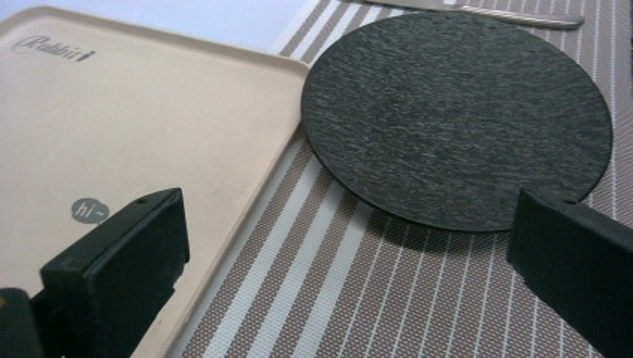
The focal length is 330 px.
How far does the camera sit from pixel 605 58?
27.4 cm

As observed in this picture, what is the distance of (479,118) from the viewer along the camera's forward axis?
0.235 metres

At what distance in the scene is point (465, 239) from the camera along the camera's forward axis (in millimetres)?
199

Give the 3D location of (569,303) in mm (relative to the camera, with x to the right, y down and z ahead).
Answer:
(57, 28, 72)

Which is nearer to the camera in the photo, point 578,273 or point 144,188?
point 578,273

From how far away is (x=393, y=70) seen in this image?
0.265 metres

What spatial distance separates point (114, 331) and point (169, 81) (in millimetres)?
284

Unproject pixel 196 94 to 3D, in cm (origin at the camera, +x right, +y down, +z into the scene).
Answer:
(-10.6, -7.5, 28.8)

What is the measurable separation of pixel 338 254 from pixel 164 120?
0.186 metres

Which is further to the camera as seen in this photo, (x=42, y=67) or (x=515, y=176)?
(x=42, y=67)

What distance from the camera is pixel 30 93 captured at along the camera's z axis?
0.304 m

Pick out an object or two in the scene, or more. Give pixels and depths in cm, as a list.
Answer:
- tray (136, 126): 27.2 cm
- plate (454, 112): 24.0 cm

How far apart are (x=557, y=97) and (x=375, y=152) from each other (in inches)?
5.47

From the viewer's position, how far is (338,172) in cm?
20.6

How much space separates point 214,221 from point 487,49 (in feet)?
0.834

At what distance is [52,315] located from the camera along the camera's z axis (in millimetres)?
54

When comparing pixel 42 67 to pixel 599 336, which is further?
pixel 42 67

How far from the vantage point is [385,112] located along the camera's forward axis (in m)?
0.244
